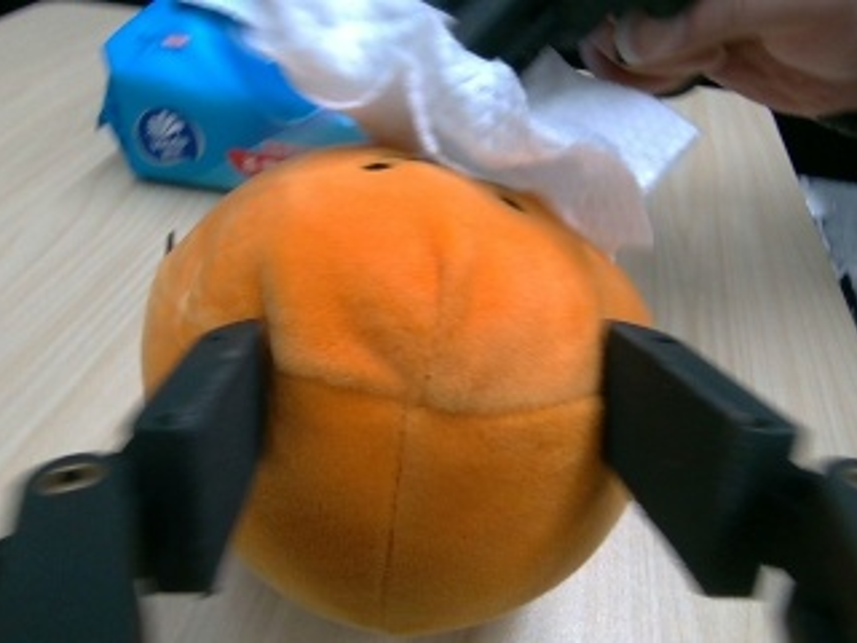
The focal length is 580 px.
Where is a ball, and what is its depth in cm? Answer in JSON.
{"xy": [416, 403], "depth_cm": 8.5}
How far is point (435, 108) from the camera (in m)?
0.114
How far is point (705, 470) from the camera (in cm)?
7.1
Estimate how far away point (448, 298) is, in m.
0.086
